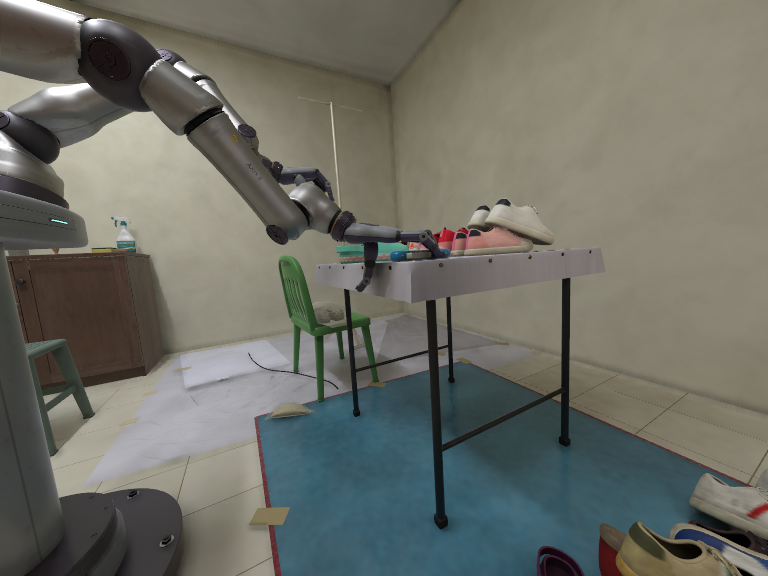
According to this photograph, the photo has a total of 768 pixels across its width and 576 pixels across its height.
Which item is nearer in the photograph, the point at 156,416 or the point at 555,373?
the point at 156,416

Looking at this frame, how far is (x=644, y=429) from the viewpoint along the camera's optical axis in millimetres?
949

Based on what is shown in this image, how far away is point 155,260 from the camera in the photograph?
2.098m

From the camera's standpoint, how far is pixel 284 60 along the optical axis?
242.2cm

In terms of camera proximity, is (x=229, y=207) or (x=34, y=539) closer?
(x=34, y=539)

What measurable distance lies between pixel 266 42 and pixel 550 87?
7.358 ft

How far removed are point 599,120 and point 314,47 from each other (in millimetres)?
2307

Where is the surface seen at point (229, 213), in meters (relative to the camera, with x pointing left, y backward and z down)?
(1.322, -2.306, -0.638)

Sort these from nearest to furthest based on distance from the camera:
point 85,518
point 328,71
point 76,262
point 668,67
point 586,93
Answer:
point 85,518 < point 668,67 < point 586,93 < point 76,262 < point 328,71

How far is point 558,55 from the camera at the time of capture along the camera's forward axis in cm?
145.5

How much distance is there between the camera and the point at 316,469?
2.813 ft

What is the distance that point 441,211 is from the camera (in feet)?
7.929

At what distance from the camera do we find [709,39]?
3.301 ft

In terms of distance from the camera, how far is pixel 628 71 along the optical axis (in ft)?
3.984

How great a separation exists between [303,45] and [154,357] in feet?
9.071

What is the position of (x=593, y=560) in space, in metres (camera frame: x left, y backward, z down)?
(-0.437, -0.562, 0.568)

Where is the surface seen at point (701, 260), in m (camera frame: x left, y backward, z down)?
(-1.277, -1.083, -0.111)

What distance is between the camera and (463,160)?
6.973 feet

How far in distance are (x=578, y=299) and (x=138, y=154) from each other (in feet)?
10.311

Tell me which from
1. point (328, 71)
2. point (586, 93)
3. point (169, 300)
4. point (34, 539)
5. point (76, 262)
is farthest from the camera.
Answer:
point (328, 71)

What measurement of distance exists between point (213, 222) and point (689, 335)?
3033 millimetres

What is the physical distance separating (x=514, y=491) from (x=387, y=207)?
271.2cm

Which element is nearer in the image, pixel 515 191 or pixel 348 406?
pixel 348 406
